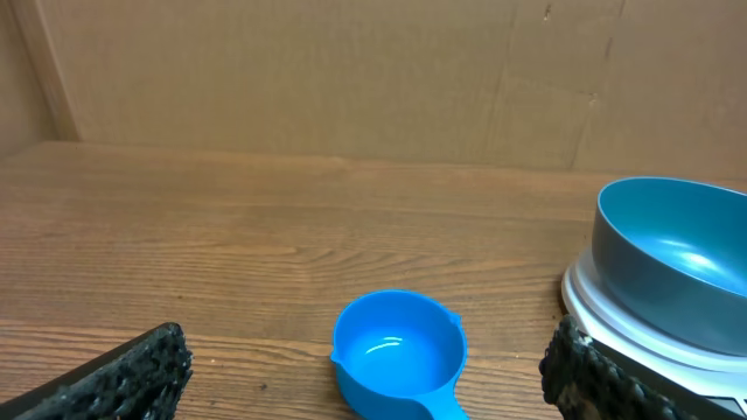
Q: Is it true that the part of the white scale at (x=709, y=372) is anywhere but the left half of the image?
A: yes
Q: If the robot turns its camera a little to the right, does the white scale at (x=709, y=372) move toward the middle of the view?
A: yes
